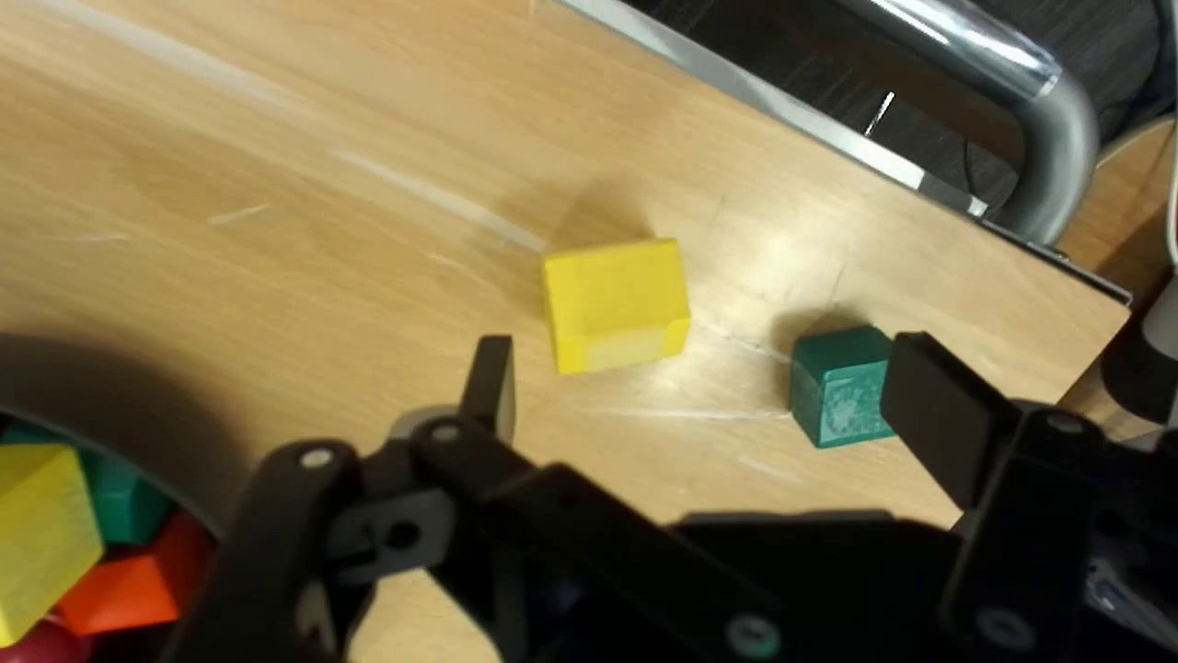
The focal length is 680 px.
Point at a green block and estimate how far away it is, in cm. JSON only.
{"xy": [840, 387], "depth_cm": 23.3}
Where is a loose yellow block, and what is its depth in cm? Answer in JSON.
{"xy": [617, 304], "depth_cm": 19.4}
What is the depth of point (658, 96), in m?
0.202
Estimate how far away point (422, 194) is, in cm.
20.6
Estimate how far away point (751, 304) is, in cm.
24.1
